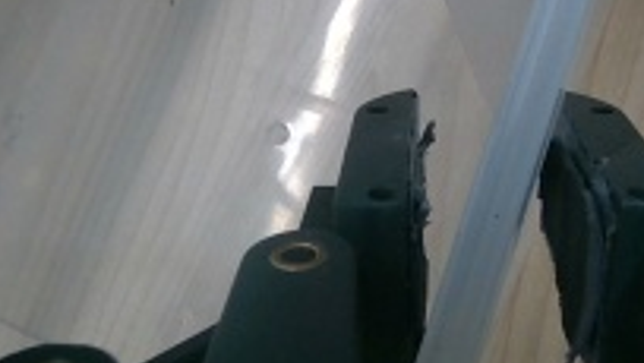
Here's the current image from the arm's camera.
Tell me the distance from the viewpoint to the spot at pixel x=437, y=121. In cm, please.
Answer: Approximately 16.8 centimetres.
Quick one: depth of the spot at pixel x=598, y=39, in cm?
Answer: Close to 15.8 centimetres.
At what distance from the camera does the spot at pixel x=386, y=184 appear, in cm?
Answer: The camera is 8.4 centimetres from the spot at pixel x=386, y=184.
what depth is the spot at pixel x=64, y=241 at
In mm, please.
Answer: Approximately 196 millimetres.
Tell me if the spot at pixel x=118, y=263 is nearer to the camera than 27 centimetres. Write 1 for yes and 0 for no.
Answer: 1
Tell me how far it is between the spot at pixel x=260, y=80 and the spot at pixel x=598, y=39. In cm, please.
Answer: That's roughly 8.8 centimetres.
